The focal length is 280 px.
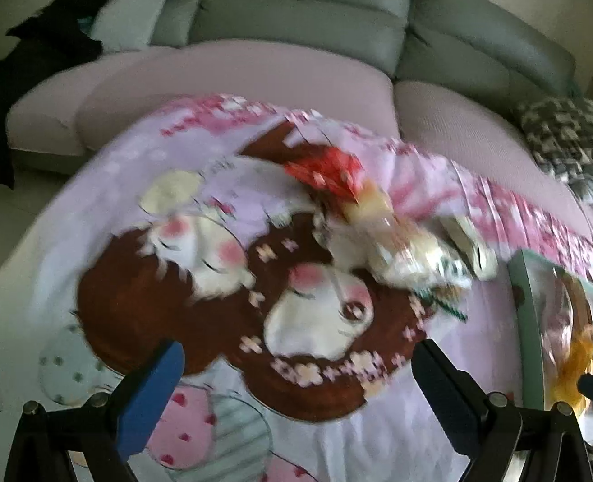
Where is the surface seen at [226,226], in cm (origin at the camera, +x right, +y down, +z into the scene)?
(-6.0, -1.3, 23.2)

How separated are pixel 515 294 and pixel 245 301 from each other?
0.926ft

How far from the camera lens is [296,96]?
46.5cm

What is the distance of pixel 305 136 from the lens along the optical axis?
0.342m

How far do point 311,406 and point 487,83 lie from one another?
1070 millimetres

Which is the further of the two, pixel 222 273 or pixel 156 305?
pixel 222 273

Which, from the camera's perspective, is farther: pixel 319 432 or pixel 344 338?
pixel 344 338

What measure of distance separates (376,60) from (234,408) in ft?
3.308

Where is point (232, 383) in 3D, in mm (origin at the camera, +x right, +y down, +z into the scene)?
(-42, 92, 160)

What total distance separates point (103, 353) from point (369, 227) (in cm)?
22.6

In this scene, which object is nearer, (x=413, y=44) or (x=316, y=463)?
(x=316, y=463)

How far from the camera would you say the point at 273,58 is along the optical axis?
610mm

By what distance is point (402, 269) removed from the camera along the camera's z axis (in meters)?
0.179

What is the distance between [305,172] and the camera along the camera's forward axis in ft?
0.782

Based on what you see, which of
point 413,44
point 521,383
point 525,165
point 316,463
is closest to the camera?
point 316,463

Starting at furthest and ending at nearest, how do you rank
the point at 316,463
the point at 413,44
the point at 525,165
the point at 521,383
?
the point at 413,44
the point at 525,165
the point at 521,383
the point at 316,463

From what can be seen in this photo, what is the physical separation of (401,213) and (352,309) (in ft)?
0.438

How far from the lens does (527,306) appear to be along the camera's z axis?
0.667 ft

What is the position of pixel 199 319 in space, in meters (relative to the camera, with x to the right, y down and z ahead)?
(-0.069, 0.055, 0.183)

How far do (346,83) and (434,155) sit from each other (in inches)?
12.12

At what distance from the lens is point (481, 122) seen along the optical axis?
0.552 m

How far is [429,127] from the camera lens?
486mm

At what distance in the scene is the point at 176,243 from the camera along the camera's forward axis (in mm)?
215
